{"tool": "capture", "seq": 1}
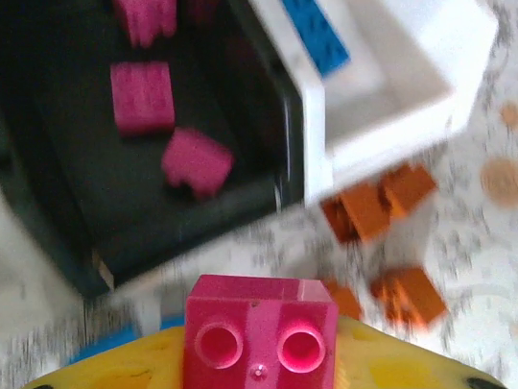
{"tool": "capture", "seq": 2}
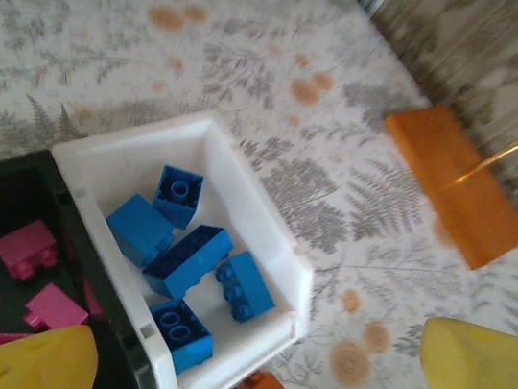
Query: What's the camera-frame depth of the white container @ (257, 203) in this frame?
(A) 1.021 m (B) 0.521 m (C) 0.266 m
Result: C
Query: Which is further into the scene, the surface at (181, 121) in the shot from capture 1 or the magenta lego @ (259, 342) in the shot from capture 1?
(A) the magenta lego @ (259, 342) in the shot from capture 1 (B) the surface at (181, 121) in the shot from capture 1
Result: B
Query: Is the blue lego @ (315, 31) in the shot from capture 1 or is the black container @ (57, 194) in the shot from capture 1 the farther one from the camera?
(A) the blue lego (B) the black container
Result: A
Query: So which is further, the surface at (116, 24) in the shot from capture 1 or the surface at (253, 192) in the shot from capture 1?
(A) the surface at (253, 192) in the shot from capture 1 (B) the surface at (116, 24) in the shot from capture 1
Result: B
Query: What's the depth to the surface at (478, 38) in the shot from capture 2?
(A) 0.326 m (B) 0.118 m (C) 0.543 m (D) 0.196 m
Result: C
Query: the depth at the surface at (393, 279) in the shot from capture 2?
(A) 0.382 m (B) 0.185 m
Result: A
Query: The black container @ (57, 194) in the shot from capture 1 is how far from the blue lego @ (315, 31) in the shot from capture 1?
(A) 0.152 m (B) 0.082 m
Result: A
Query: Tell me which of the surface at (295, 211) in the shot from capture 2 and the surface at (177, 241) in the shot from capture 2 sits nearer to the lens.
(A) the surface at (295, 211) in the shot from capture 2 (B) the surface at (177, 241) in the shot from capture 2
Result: B
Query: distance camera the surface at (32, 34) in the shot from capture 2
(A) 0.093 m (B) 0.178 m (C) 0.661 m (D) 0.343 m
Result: D
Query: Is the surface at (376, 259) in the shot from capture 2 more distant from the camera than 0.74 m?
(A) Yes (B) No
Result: B
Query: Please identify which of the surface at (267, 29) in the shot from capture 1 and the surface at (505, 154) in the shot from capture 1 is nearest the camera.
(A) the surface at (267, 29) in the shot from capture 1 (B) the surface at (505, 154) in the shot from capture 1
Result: A
